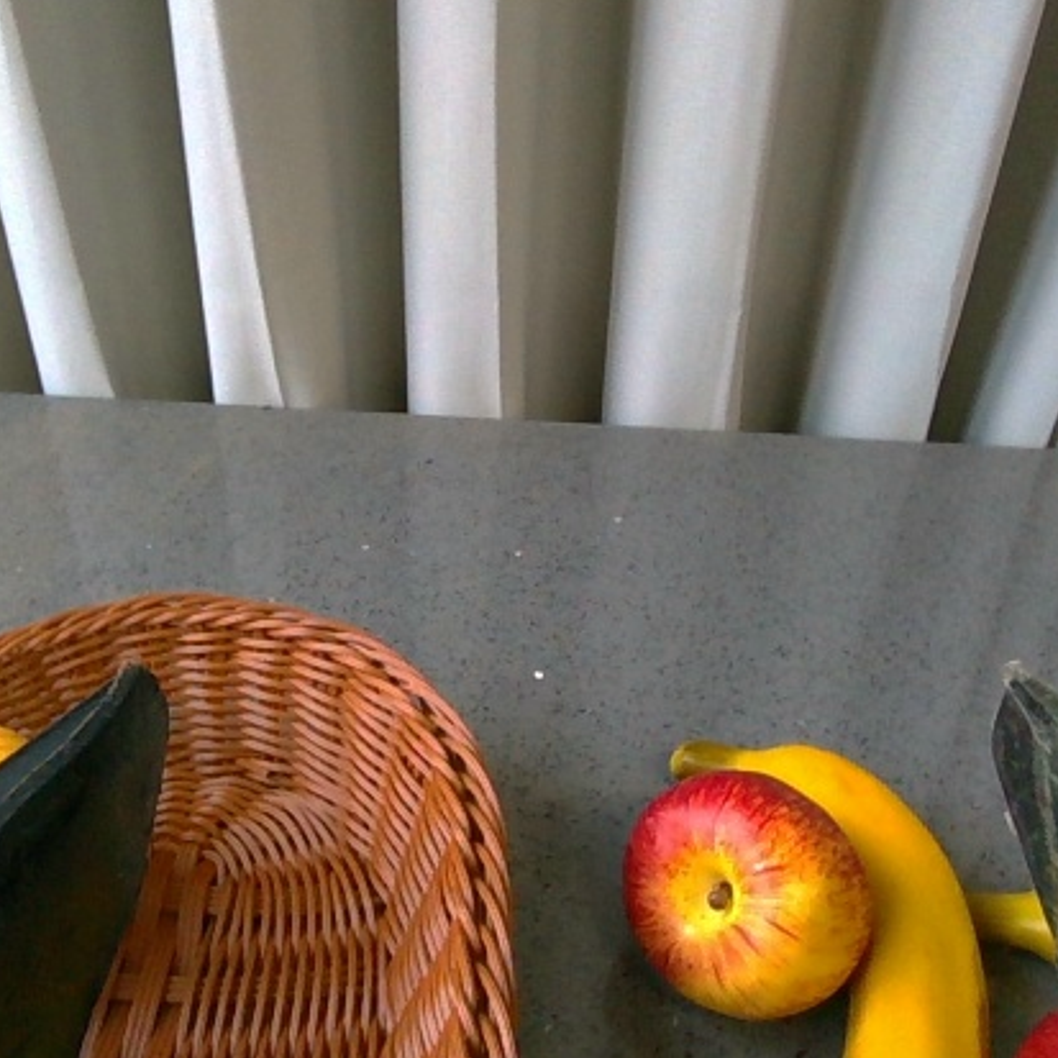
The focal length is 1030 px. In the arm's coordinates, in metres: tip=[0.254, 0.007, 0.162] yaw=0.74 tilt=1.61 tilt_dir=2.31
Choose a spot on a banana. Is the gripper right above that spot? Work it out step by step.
Banana: at (920, 1023)
Going straight down, the gripper lands: below the picture
Error right in the picture ≈ 0.127 m
Error up in the picture ≈ 0.108 m
Picture right, in the arm's axes = (cos(yaw), sin(yaw)) = (cos(0.74), sin(0.74)) = (0.738, 0.674)
Picture up, in the arm's axes = (-sin(yaw), cos(yaw)) = (-0.674, 0.738)
Move = error right × picture right + error up × picture up = 0.127 × (0.738, 0.674) + 0.108 × (-0.674, 0.738) = (0.021, 0.165) m
Target = tip + move = (0.254, 0.007) + (0.021, 0.165) = (0.275, 0.172) m
Length of the move = √(0.021² + 0.165²) = 0.166 m
Lined up (within 0.02 m)? 0.166 ≥ 0.02, so no
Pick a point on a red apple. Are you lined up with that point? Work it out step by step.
Red apple: at (749, 897)
Going straight down, the gripper lands: below the picture
Error right in the picture ≈ 0.078 m
Error up in the picture ≈ 0.130 m
Picture right, in the arm's axes = (cos(yaw), sin(yaw)) = (cos(0.74), sin(0.74)) = (0.738, 0.674)
Picture up, in the arm's axes = (-sin(yaw), cos(yaw)) = (-0.674, 0.738)
Move = error right × picture right + error up × picture up = 0.078 × (0.738, 0.674) + 0.130 × (-0.674, 0.738) = (-0.030, 0.149) m
Target = tip + move = (0.254, 0.007) + (-0.030, 0.149) = (0.224, 0.156) m
Length of the move = √((-0.030)² + 0.149²) = 0.152 m
Lined up (within 0.02 m)? 0.152 ≥ 0.02, so no
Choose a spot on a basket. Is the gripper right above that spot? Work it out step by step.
Basket: at (316, 936)
Going straight down, the gripper lands: below the picture
Error right in the picture ≈ -0.055 m
Error up in the picture ≈ 0.148 m
Picture right, in the arm's axes = (cos(yaw), sin(yaw)) = (cos(0.74), sin(0.74)) = (0.738, 0.674)
Picture up, in the arm's axes = (-sin(yaw), cos(yaw)) = (-0.674, 0.738)
Move = error right × picture right + error up × picture up = -0.055 × (0.738, 0.674) + 0.148 × (-0.674, 0.738) = (-0.140, 0.072) m
Target = tip + move = (0.254, 0.007) + (-0.140, 0.072) = (0.114, 0.079) m
Length of the move = √((-0.140)² + 0.072²) = 0.157 m
Lined up (within 0.02 m)? 0.157 ≥ 0.02, so no
